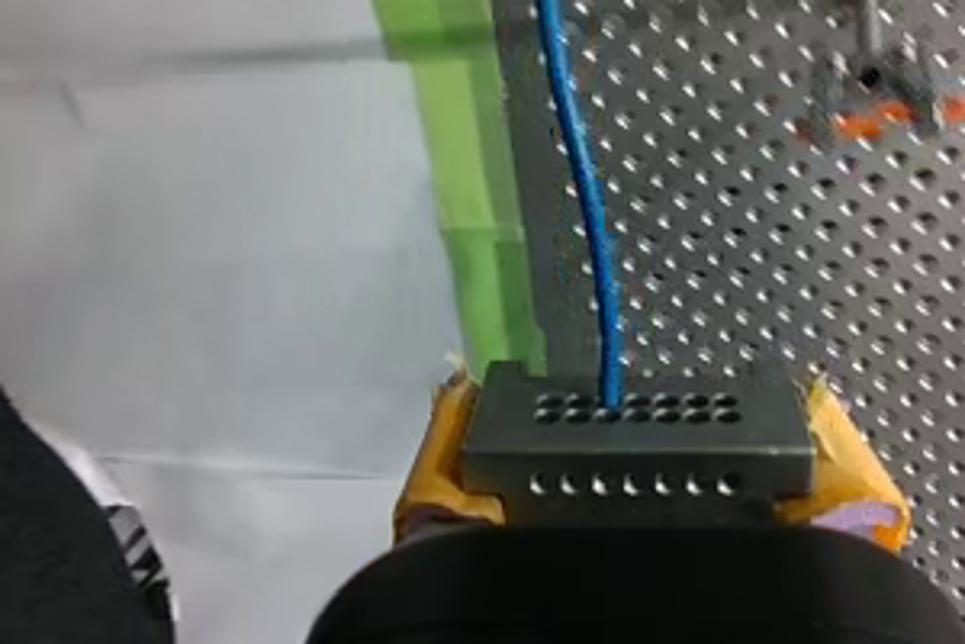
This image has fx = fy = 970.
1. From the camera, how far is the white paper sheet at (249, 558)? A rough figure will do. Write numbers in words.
six hundred fifteen millimetres
